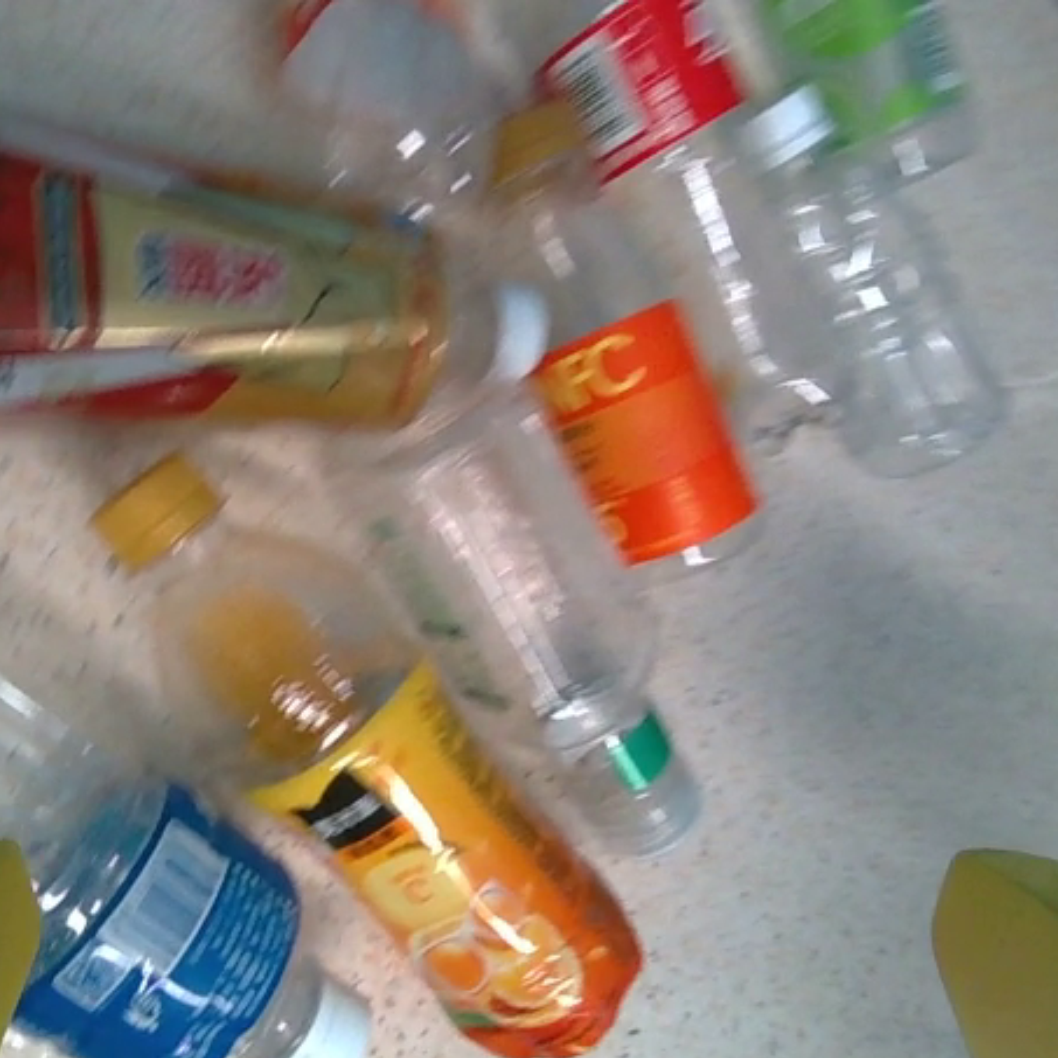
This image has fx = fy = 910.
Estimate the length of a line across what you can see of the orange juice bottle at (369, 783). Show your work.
Actual span ≈ 19.9 cm
Edge pixels: (129, 487), (586, 1049)
Apparent span = sqrt((586 - 129)^2 + (1049 - 487)^2) = 724 px
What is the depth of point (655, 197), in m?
0.318
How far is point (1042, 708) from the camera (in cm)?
49.0
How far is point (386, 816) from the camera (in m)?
0.234
